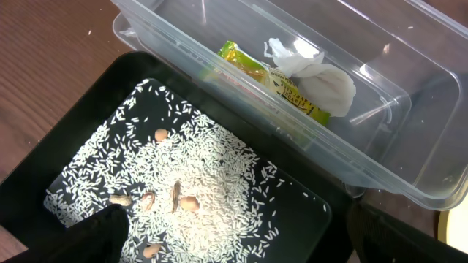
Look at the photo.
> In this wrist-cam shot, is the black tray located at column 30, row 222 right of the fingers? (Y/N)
N
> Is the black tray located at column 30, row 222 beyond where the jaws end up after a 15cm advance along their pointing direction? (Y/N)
N
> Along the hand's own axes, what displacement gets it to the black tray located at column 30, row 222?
18.8cm left, 9.7cm down and 8.6cm forward
